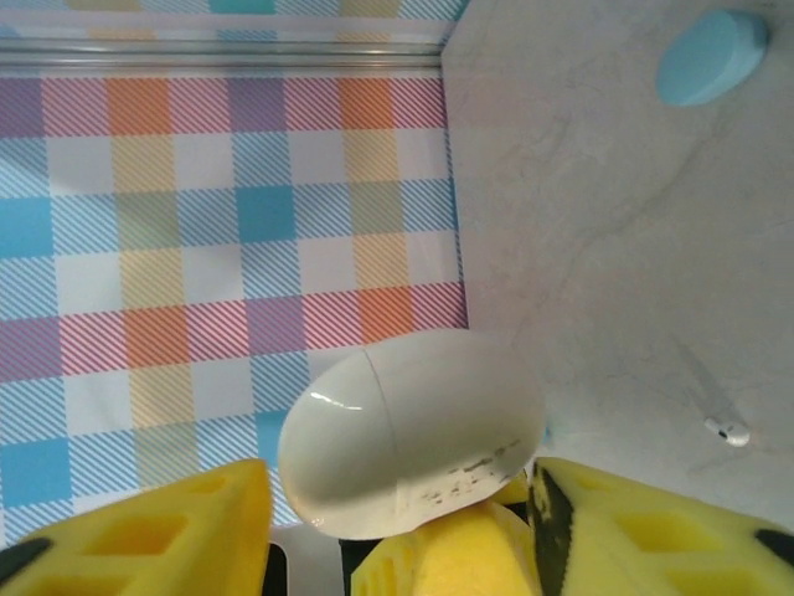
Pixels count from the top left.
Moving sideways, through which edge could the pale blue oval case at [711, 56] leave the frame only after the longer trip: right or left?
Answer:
left
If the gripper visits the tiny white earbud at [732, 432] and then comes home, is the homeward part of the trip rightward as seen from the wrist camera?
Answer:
no
